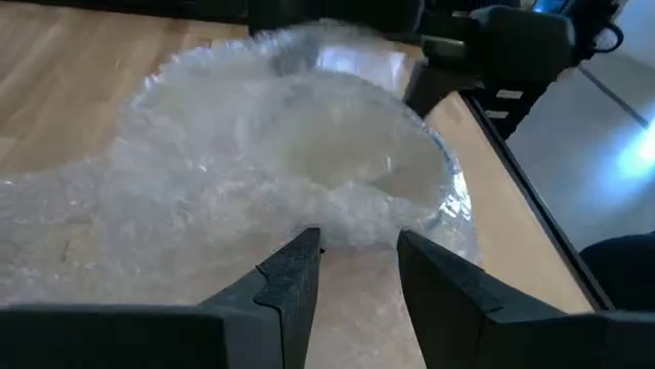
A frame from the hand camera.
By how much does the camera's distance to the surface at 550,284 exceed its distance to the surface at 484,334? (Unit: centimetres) Roughly 19.2 centimetres.
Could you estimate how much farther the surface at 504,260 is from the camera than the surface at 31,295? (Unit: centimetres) 7.1 centimetres farther.
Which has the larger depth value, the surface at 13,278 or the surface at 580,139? Looks like the surface at 580,139.
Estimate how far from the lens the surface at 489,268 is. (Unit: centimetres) Around 25.1 centimetres.
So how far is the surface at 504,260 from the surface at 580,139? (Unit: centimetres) I'd say 203.0 centimetres.
